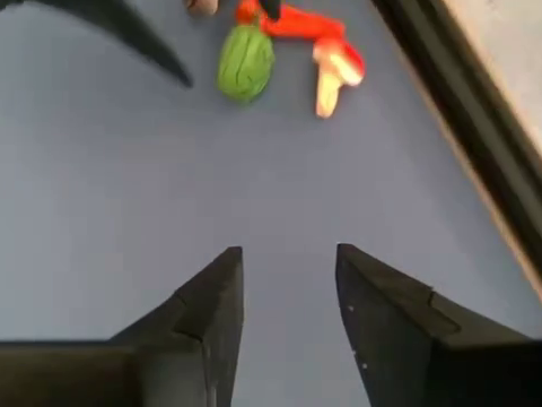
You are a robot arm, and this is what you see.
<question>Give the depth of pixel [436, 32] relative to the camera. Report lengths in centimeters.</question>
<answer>18.8 cm.</answer>
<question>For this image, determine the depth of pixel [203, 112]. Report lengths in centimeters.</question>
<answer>19.1 cm.</answer>
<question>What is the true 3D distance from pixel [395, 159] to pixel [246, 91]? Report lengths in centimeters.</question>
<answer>8.3 cm.</answer>
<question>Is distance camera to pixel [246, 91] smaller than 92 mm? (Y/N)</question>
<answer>N.</answer>
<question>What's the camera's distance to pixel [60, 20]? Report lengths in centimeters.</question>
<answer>19.5 cm.</answer>
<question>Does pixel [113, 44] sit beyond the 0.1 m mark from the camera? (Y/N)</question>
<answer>Y.</answer>
